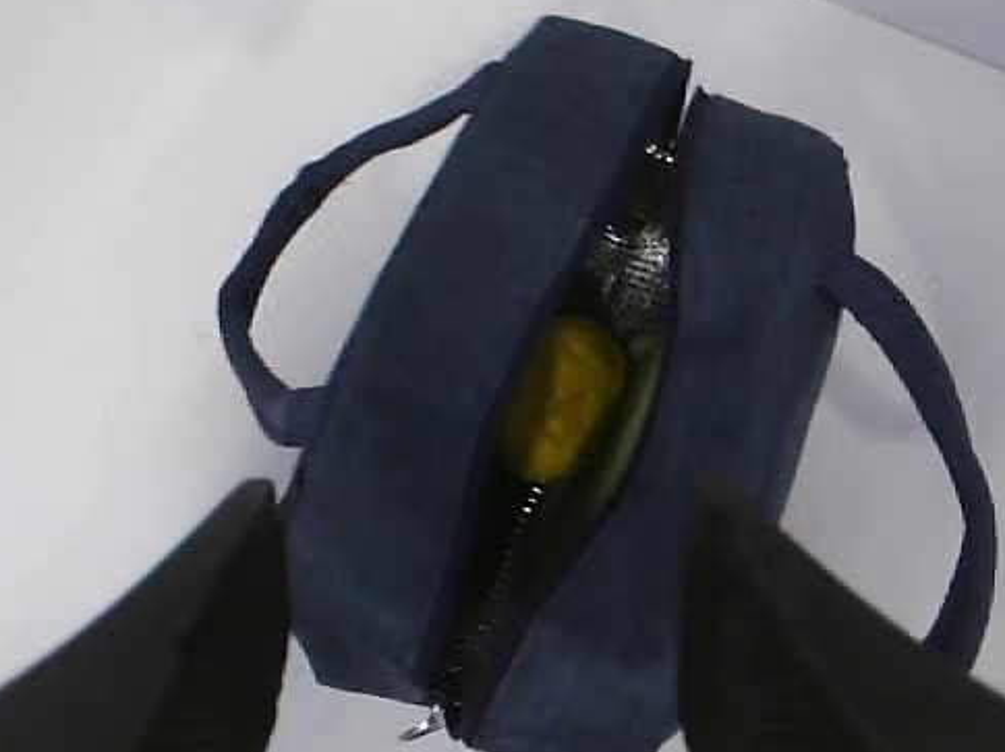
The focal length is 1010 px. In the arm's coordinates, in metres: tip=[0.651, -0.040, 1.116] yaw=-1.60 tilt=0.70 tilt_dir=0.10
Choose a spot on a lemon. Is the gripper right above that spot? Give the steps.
Lemon: at (562, 392)
Spot straight below the gripper: (527, 580)
Error right in the picture ≈ 0.011 m
Error up in the picture ≈ 0.069 m
Picture right, in the arm's axes = (cos(yaw), sin(yaw)) = (cos(-1.60), sin(-1.60)) = (-0.029, -1.000)
Picture up, in the arm's axes = (-sin(yaw), cos(yaw)) = (1.000, -0.029)
Move = error right × picture right + error up × picture up = 0.011 × (-0.029, -1.000) + 0.069 × (1.000, -0.029) = (0.069, -0.013) m
Goal = tip + move = (0.651, -0.040) + (0.069, -0.013) = (0.720, -0.053) m
Length of the move = √(0.069² + (-0.013)²) = 0.070 m
Lined up (within 0.02 m)? 0.070 ≥ 0.02, so no
